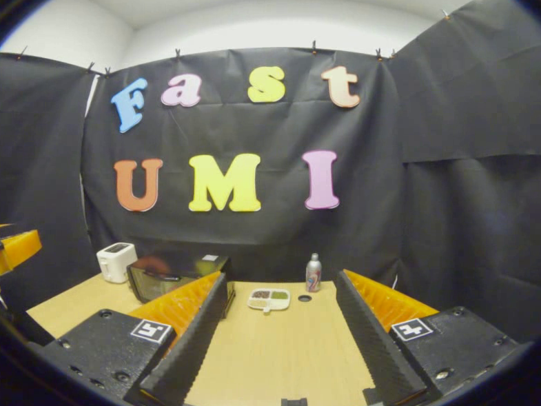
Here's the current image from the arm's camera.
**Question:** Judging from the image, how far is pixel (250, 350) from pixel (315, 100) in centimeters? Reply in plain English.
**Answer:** The 3D distance between pixel (250, 350) and pixel (315, 100) comes to 124.5 cm.

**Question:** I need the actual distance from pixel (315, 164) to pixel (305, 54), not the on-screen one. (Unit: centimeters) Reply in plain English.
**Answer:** From pixel (315, 164) to pixel (305, 54) it is 79.3 cm.

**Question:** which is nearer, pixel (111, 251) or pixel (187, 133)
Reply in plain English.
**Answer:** Measured from the camera, the closer of pixel (111, 251) and pixel (187, 133) is pixel (111, 251).

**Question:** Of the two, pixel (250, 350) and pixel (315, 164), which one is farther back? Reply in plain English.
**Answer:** Seen from the camera, of pixel (250, 350) and pixel (315, 164) the further one is pixel (315, 164).

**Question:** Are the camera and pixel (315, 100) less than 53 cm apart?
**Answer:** No.

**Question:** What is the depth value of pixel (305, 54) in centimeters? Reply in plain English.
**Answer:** The picture puts pixel (305, 54) at a depth of 101.9 cm.

